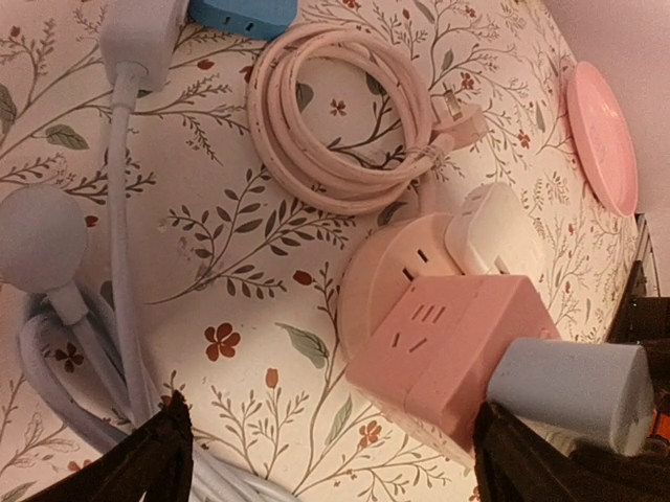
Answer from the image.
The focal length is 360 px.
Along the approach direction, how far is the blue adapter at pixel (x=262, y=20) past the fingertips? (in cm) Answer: 11.9 cm
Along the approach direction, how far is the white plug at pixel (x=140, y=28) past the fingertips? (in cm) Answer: 6.1 cm
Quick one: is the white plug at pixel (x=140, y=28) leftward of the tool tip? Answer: Yes
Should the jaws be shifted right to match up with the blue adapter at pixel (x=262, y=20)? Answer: No
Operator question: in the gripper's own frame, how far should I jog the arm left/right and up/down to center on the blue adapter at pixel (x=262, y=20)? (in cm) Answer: Left: 3.5 cm; up: 12.3 cm
